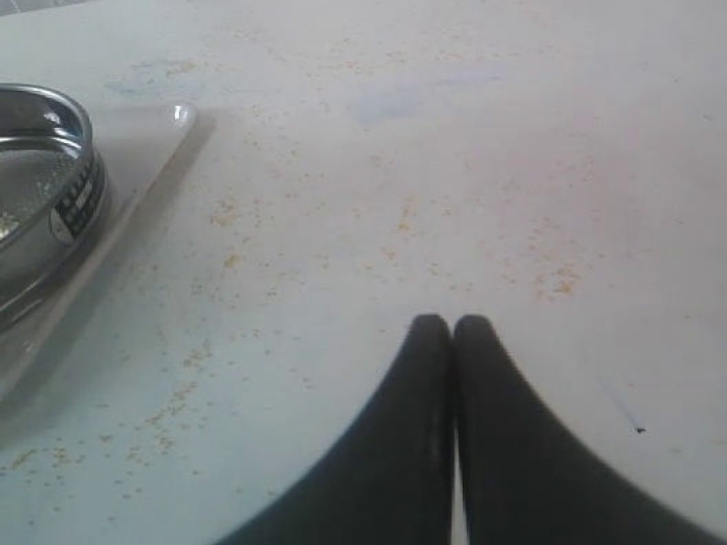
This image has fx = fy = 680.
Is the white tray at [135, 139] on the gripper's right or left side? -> Left!
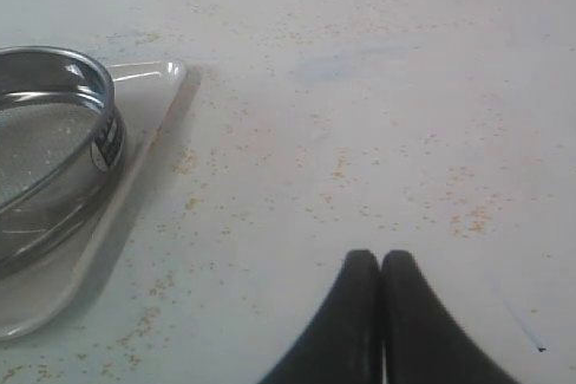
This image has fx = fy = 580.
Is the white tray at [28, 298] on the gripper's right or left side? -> Left!
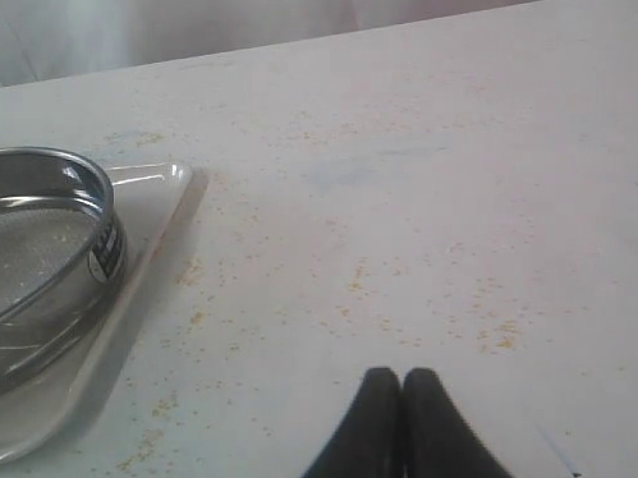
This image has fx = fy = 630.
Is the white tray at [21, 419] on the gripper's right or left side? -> Left!
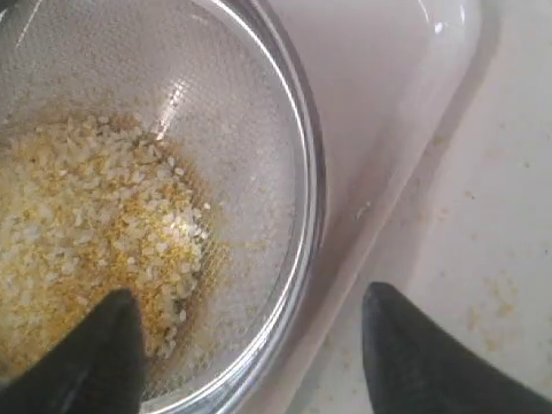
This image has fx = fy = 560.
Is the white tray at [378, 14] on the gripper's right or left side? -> Right!
